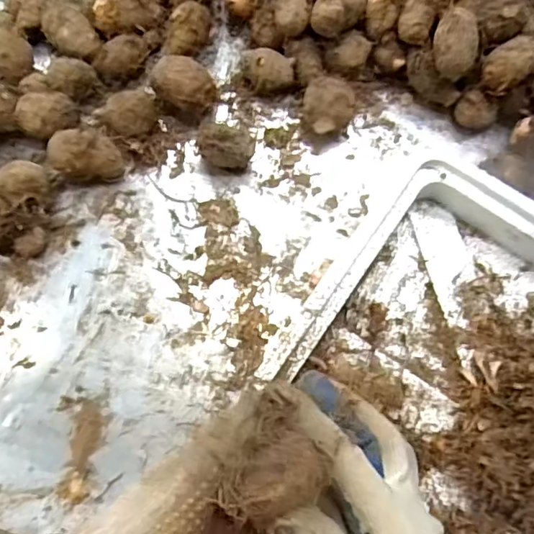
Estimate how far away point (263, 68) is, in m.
0.50
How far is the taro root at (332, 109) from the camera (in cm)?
50.9
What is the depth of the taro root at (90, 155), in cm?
48.2
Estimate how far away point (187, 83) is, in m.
0.48
